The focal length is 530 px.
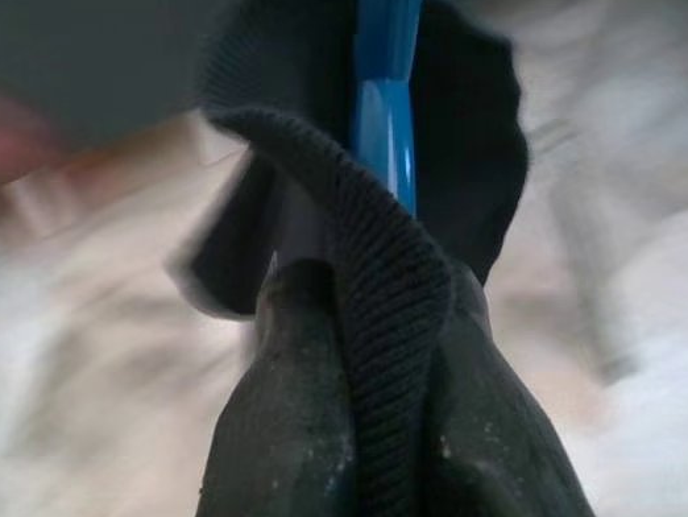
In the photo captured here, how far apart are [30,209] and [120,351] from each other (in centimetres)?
32.8

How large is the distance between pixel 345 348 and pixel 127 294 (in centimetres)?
84.9

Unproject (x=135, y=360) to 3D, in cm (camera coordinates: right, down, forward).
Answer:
(-31.1, 15.3, 77.0)

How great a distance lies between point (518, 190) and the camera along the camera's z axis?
0.460 ft

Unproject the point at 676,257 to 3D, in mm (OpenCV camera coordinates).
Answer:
(510, -1, 824)

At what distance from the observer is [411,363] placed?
58 millimetres

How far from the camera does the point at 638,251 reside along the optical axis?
0.832 metres

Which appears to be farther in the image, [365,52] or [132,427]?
[132,427]

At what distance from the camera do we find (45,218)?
3.003ft

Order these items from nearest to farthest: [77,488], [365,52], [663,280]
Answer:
[365,52]
[77,488]
[663,280]

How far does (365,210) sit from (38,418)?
2.747 ft

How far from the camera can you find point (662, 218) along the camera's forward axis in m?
0.865

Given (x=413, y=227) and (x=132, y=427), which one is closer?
(x=413, y=227)

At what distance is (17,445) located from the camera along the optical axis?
719mm

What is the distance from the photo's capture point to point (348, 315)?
6.2 centimetres

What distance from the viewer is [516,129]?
135mm

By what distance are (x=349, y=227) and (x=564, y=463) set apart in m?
0.035

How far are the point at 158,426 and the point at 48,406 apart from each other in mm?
174

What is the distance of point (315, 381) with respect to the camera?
0.056 m

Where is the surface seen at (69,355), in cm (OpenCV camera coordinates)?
(-41.7, 14.7, 77.9)

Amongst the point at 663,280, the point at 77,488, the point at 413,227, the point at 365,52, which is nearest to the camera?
the point at 413,227

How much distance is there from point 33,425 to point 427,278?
84.4 cm

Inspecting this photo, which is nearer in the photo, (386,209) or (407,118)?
(386,209)
